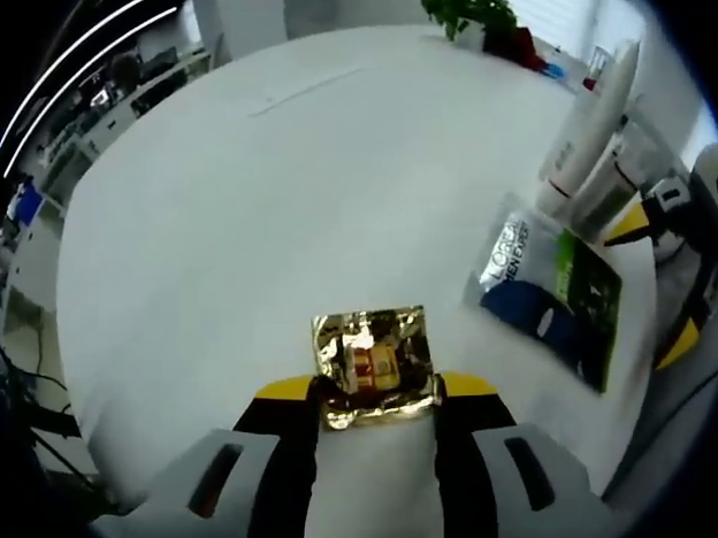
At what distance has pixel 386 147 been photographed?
211 millimetres

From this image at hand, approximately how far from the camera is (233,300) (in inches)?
5.79

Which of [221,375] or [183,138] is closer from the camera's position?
[221,375]

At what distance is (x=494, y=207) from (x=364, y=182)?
0.363 ft

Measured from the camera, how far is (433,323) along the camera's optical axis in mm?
137

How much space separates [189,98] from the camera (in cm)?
37.9

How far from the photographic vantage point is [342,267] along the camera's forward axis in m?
0.155

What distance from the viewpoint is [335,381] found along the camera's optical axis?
0.373 feet

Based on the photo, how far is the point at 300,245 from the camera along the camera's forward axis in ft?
0.539

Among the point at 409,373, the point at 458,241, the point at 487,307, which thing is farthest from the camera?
the point at 458,241

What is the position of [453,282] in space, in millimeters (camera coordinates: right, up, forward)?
(61, -9, 148)

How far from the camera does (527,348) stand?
124mm

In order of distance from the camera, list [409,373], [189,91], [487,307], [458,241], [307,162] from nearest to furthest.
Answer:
1. [409,373]
2. [487,307]
3. [458,241]
4. [307,162]
5. [189,91]

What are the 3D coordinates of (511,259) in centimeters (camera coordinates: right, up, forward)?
(10.8, 0.7, 14.9)

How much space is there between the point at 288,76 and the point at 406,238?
41.9 cm

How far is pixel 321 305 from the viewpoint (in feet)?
0.474

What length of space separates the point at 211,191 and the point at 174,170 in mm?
106

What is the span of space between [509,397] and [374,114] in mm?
300

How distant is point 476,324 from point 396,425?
7.6 cm

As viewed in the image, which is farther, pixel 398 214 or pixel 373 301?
pixel 398 214

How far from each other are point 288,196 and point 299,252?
0.185ft

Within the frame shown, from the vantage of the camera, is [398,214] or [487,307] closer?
[487,307]

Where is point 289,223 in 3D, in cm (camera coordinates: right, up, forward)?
(-5.1, 3.3, 17.3)
